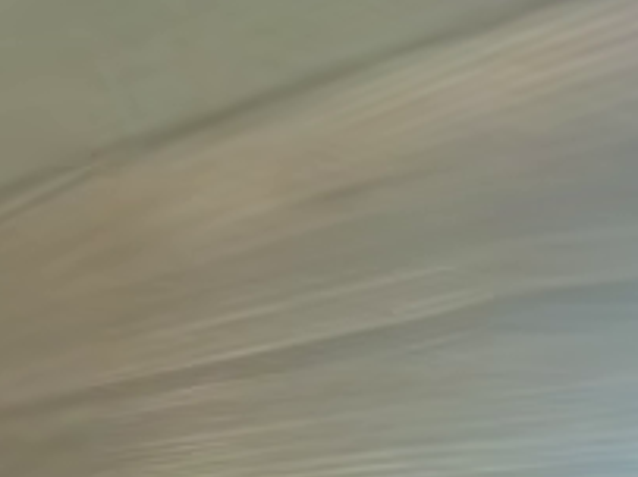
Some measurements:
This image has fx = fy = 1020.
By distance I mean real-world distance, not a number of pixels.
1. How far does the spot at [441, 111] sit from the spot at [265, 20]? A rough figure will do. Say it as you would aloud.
one hundred three millimetres
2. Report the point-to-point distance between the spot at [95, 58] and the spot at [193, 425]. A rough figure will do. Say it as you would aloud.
two hundred twenty-one millimetres
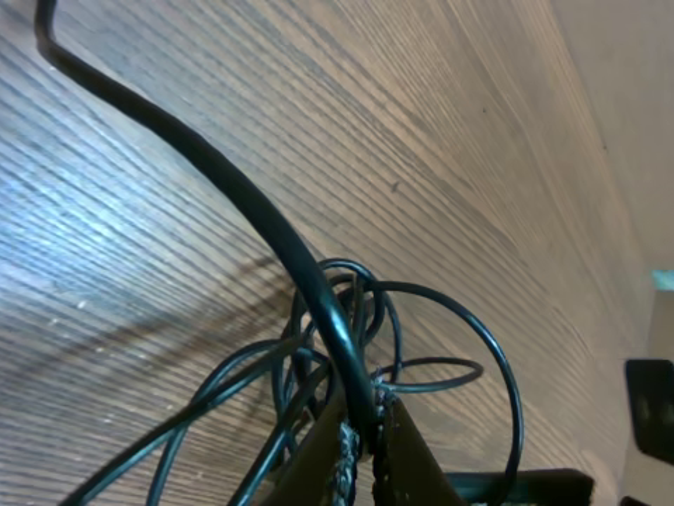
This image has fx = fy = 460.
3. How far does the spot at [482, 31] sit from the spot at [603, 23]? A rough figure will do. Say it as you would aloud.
one hundred ninety-five millimetres
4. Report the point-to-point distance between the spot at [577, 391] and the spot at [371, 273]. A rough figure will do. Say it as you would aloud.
four hundred thirty-five millimetres
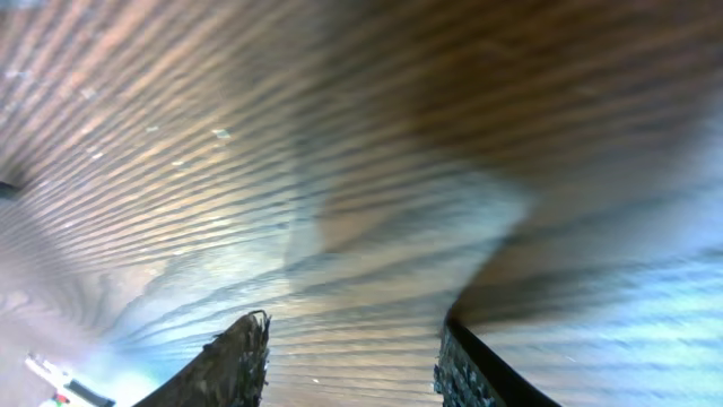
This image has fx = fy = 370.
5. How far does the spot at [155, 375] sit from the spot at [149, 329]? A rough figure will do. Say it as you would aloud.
one hundred twenty-one millimetres
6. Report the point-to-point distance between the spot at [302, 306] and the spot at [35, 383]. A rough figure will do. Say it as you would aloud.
seven hundred forty-one millimetres
